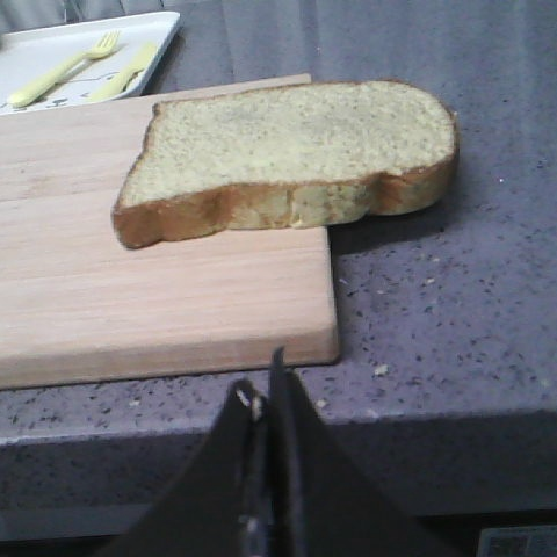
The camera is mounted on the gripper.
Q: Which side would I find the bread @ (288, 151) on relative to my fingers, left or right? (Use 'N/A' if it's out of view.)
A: right
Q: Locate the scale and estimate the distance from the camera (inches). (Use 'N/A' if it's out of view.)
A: N/A
